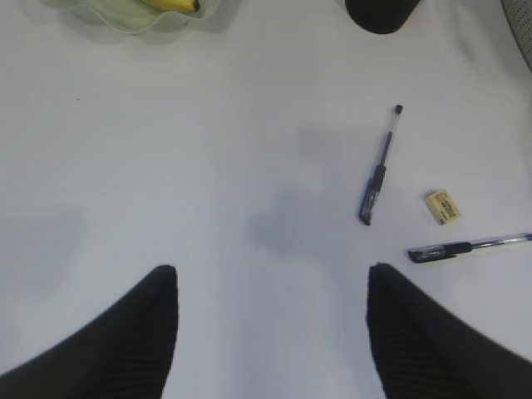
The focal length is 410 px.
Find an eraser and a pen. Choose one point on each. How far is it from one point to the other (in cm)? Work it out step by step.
Eraser: at (442, 207), depth: about 42.0 cm
Pen: at (374, 187), depth: about 41.6 cm
Gap across the image: about 7.3 cm
Depth gap = 42.0 - 41.6 = 0.4 cm
Total distance = sqrt(gap across the image^2 + depth gap^2) = sqrt(7.3^2 + 0.4^2) = 7.3 cm
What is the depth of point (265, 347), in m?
0.347
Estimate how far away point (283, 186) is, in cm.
40.3
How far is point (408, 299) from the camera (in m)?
0.094
